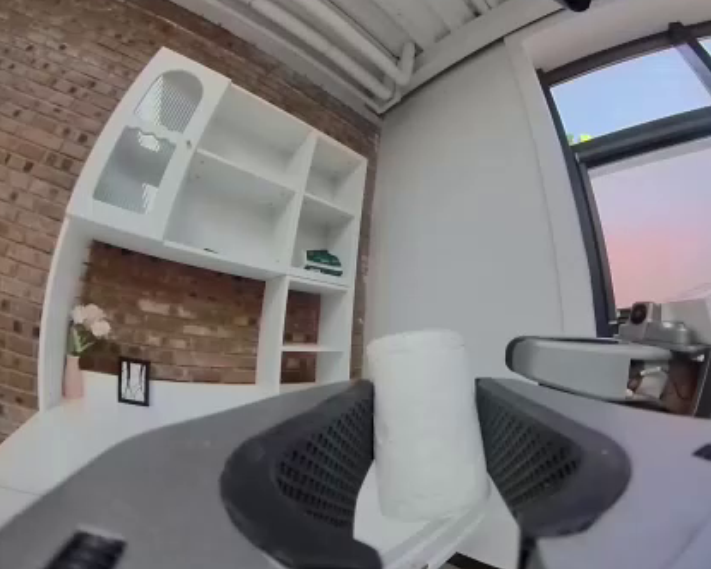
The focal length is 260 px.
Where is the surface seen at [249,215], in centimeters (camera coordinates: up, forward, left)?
(29.9, 115.4, 48.8)

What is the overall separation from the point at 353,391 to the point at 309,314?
129.1cm

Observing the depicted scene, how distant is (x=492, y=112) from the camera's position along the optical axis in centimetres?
103.8

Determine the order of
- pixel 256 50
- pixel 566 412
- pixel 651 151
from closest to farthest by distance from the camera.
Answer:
1. pixel 566 412
2. pixel 651 151
3. pixel 256 50

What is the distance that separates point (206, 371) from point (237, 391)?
155mm

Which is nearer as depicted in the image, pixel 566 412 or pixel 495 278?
pixel 566 412

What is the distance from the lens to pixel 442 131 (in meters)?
1.301

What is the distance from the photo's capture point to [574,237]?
68.1 cm

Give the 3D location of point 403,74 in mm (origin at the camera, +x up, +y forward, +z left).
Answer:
(1318, 1298, -234)

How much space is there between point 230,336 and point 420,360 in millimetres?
1205

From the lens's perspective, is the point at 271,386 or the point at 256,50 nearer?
the point at 271,386

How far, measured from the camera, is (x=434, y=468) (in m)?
0.086

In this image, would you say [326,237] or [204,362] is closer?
[204,362]

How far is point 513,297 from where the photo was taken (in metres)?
0.861

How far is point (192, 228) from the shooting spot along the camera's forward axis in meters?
1.010

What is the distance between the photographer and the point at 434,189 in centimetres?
127.7

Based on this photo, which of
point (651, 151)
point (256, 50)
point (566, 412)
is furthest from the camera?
point (256, 50)

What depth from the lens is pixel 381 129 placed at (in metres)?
1.844

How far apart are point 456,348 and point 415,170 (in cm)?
152.8

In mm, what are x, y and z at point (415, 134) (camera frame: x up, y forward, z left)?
(986, 1489, -357)

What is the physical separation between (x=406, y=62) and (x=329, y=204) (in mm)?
1222

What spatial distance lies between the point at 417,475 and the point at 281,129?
133.3cm

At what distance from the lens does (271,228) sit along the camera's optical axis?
120.2 centimetres
